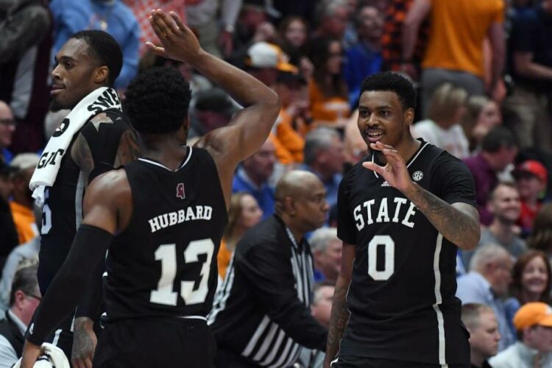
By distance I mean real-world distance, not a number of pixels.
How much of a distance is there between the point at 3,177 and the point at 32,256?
1545 mm

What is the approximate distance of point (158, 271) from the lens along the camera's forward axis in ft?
29.1

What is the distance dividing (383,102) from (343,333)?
1184mm

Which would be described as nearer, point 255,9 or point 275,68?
point 275,68

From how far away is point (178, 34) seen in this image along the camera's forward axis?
9.53m

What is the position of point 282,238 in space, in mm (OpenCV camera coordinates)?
(41, 322, 13500)

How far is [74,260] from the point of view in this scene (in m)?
8.50

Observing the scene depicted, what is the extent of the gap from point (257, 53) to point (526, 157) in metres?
4.56

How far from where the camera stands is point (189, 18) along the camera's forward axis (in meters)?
23.5

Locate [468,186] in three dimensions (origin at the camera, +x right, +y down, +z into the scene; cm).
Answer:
(80, 1, 956)

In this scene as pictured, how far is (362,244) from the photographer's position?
10000 mm

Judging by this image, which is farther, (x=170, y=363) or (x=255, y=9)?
(x=255, y=9)

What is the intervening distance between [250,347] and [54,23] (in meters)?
6.36

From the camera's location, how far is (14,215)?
1653 cm

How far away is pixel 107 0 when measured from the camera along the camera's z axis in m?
19.1

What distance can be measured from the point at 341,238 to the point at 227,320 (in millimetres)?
3129

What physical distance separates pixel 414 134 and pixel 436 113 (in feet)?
4.13

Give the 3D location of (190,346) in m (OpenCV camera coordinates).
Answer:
(-0.34, 0.64, 9.07)

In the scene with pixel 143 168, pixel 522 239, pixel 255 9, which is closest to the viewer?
pixel 143 168

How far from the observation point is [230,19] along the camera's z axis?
971 inches

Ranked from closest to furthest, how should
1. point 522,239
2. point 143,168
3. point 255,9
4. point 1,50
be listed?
point 143,168
point 1,50
point 522,239
point 255,9

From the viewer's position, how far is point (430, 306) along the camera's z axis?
979cm

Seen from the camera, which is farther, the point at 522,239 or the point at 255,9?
the point at 255,9
